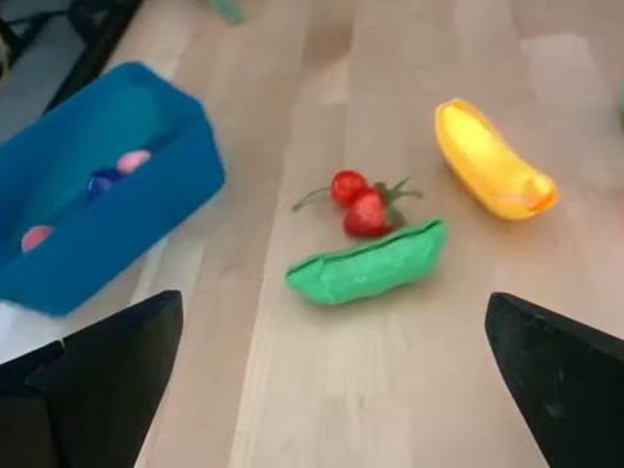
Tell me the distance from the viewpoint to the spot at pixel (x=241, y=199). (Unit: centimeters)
31.2
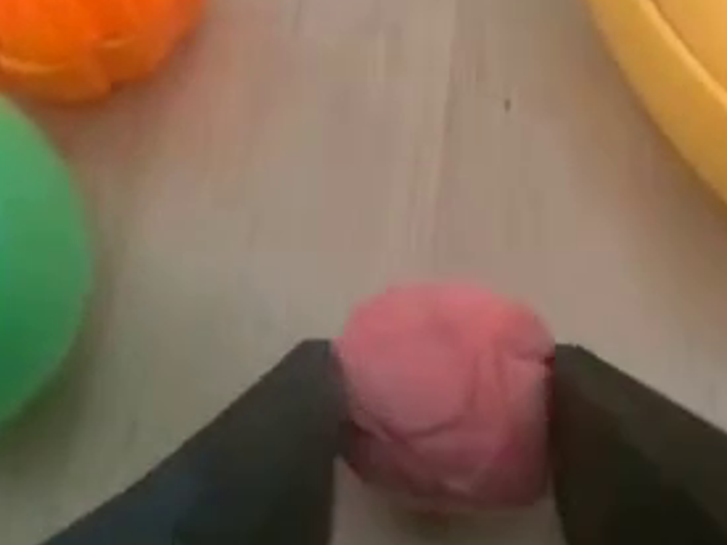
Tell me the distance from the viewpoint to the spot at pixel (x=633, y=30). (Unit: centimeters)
11.8
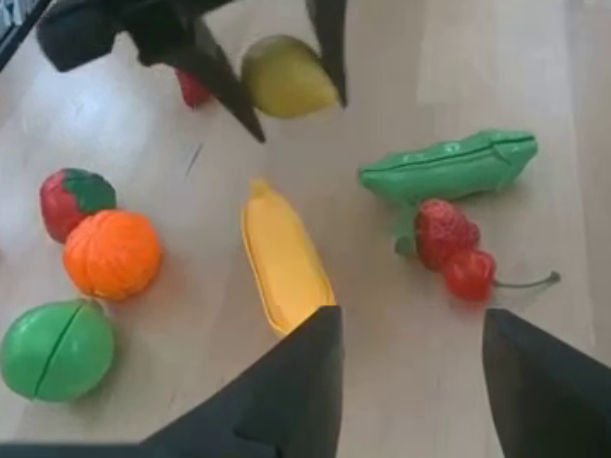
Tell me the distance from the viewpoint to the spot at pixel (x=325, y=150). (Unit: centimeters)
35.7
